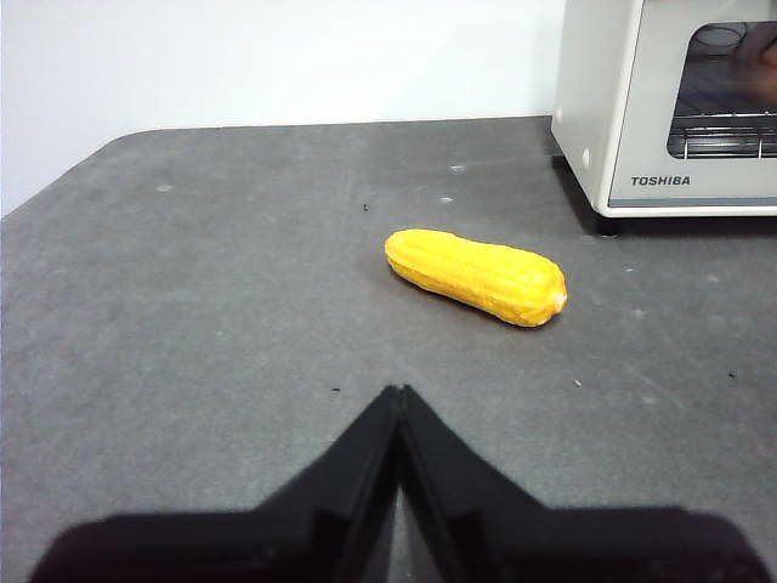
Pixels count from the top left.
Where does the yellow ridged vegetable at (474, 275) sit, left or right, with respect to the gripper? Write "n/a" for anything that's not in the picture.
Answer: Right.
